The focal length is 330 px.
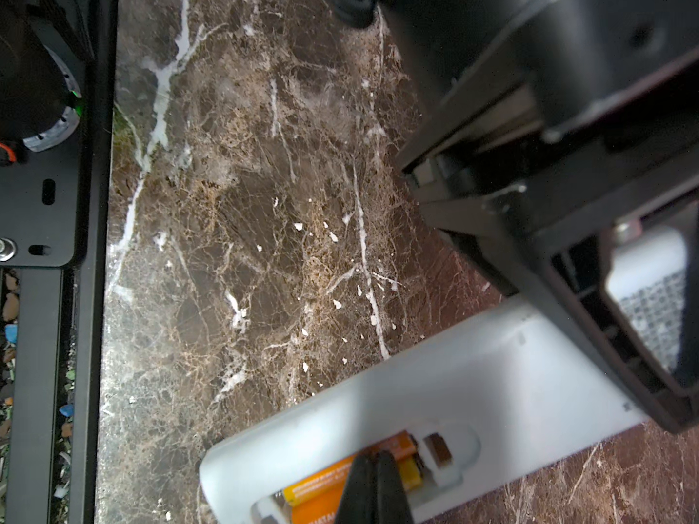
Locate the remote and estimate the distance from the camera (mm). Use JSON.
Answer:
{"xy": [489, 376], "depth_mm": 87}

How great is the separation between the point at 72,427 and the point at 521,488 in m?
0.389

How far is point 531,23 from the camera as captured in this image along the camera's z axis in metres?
0.037

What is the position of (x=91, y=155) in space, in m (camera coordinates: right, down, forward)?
(-0.176, -0.067, 0.242)

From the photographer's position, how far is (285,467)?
93 millimetres

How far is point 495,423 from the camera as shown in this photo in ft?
0.292

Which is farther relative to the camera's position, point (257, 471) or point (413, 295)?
point (413, 295)

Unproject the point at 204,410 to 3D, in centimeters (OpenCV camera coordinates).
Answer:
(-10.4, 10.2, 24.0)

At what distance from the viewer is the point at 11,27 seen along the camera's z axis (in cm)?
14.3

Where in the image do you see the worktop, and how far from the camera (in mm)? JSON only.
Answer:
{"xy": [260, 208], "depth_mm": 274}

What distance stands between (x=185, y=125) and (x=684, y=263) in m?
0.298

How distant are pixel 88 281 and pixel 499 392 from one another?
261mm

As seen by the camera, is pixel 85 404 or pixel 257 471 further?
pixel 85 404

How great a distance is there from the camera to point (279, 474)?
93 millimetres

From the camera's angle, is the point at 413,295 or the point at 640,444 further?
the point at 640,444

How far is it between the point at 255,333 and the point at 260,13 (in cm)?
25.3

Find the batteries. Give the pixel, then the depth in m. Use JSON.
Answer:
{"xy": [313, 518], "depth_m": 0.095}

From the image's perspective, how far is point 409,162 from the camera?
10.8 centimetres

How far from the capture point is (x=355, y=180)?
0.997 ft

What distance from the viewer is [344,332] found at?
0.280m
